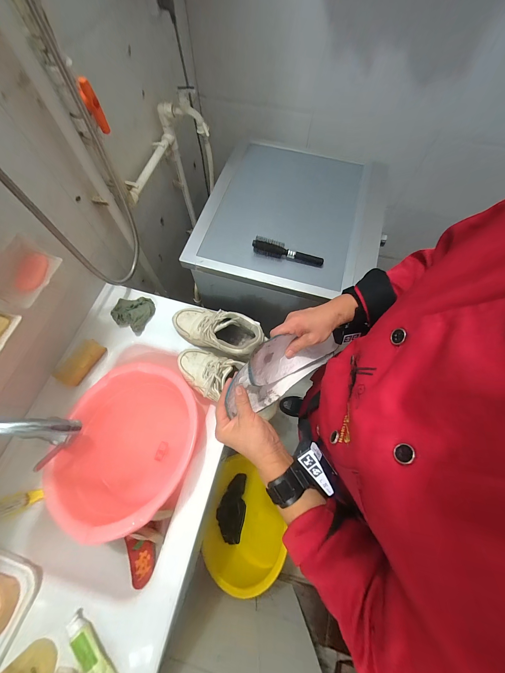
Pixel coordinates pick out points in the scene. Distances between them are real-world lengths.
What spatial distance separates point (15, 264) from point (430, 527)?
0.683 meters

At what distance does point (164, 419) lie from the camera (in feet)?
2.166

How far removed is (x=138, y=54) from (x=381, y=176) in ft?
3.033

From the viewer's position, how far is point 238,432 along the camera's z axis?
353 millimetres

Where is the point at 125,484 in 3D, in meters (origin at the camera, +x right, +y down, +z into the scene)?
(-0.307, 0.358, 0.592)

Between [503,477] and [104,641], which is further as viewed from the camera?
[104,641]

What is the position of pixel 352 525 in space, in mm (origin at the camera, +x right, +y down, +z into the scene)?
(122, 231, 299)

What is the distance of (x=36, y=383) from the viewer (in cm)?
56.1

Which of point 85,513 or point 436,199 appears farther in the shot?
point 436,199

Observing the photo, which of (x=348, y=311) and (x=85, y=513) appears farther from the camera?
(x=85, y=513)

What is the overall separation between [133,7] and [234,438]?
38.25 inches

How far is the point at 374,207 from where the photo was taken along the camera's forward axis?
3.845 feet

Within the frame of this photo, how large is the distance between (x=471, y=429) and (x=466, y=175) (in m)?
1.495

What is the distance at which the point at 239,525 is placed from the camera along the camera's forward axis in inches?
36.81

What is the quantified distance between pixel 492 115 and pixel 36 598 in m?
1.918

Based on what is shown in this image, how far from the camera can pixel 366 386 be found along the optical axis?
25.8cm

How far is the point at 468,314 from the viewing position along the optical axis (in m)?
0.196

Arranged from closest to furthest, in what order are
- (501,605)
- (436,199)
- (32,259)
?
(501,605) → (32,259) → (436,199)

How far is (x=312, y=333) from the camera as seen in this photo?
413 mm

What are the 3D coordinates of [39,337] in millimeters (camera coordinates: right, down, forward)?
(-477, 2, 549)

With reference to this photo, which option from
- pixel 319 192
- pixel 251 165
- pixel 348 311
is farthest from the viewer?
pixel 319 192

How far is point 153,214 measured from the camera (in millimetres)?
964

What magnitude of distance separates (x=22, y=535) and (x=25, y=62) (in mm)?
874
